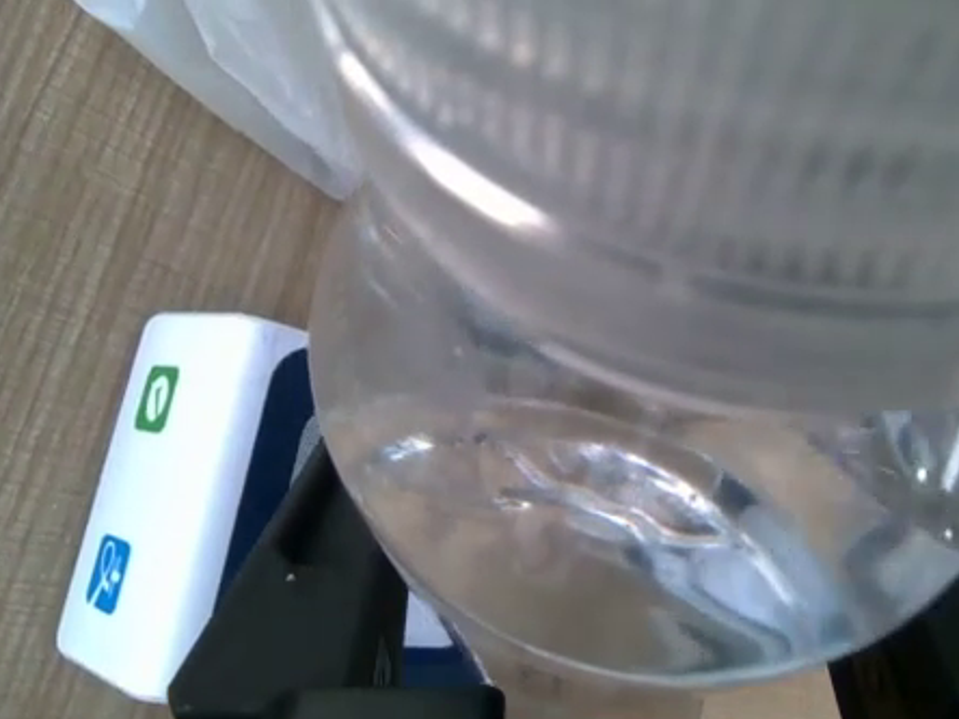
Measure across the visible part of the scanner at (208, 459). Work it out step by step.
True size ≈ 9.4 cm
Edge pixels: (141, 700), (249, 316)
Size in pixels = √((249 - 141)² + (700 - 316)²) = 399 px
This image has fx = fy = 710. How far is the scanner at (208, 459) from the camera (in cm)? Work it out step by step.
Depth = focal length · true size / size in pixels = 710 · 9.4 / 399 = 16.7 cm
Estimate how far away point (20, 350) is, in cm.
18.7
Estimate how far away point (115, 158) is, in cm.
20.4
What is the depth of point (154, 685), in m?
0.162
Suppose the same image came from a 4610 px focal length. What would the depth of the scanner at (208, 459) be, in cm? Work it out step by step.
Depth = focal length · true size / size in pixels = 4610 · 9.4 / 399 = 108.6 cm
